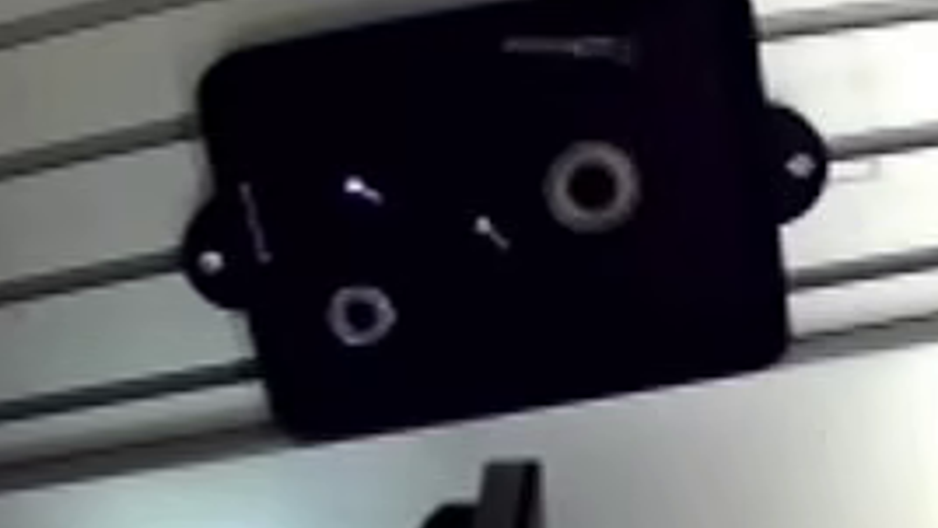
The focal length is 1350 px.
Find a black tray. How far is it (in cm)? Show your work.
Position in the image: (666, 309)
Edge pixels: (184, 260), (826, 153)
Span in the image = √((826 − 184)² + (260 − 153)²) = 651 px
Real span ≈ 24.3 cm
Distance from the camera = focal length × real span ÷ span in the image = 1350 × 24.3 ÷ 651 = 50.4 cm
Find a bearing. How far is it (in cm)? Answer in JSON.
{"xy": [589, 190], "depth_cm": 48.7}
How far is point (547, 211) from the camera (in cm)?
48.8
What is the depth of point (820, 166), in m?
0.492
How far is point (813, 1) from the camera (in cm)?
48.0
